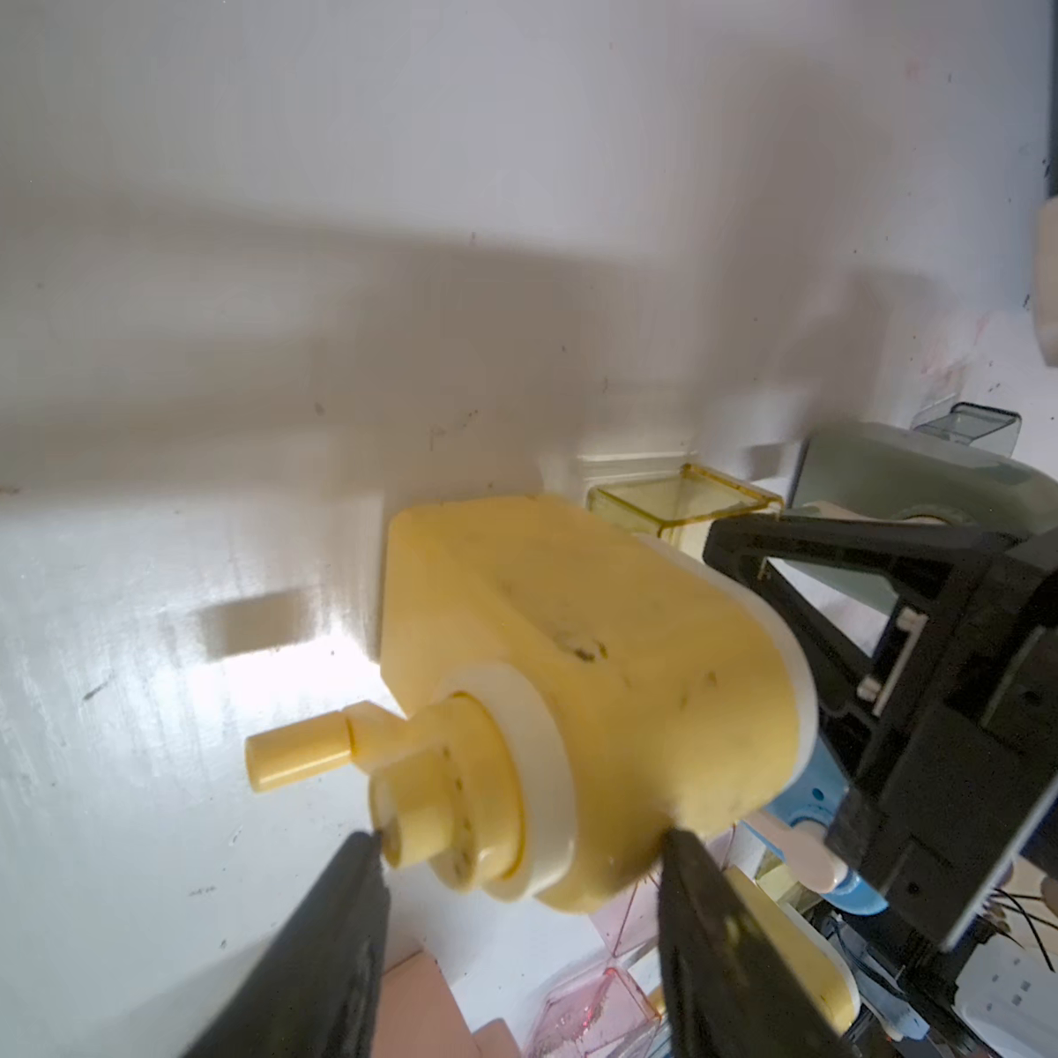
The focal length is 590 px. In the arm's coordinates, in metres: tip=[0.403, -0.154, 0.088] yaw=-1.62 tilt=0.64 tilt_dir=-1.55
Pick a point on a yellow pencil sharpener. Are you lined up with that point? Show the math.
Yellow pencil sharpener: at (593, 659)
Going straight down, the gripper lands at: (522, 862)
Error right in the picture ≈ 0.018 m
Error up in the picture ≈ 0.027 m
Picture right, in the arm's axes = (cos(yaw), sin(yaw)) = (cos(-1.62), sin(-1.62)) = (-0.049, -0.999)
Picture up, in the arm's axes = (-sin(yaw), cos(yaw)) = (0.999, -0.049)
Move = error right × picture right + error up × picture up = 0.018 × (-0.049, -0.999) + 0.027 × (0.999, -0.049) = (0.026, -0.019) m
Target = tip + move = (0.403, -0.154) + (0.026, -0.019) = (0.429, -0.173) m
Length of the move = √(0.026² + (-0.019)²) = 0.032 m
Lined up (within 0.02 m)? 0.032 ≥ 0.02, so no
